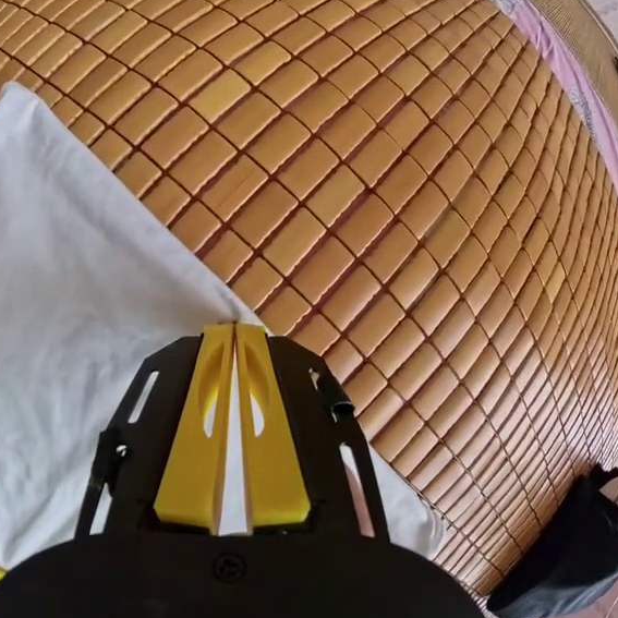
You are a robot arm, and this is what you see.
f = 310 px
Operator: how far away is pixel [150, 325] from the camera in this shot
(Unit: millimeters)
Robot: 134 millimeters
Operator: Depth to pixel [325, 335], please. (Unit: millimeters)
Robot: 163 millimeters
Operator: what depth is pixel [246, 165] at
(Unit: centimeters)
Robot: 14.9 centimeters
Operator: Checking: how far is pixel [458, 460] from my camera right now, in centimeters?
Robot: 19.2 centimeters
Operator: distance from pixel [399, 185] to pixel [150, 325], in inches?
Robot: 6.3 inches
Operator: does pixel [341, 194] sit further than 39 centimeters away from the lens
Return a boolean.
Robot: false
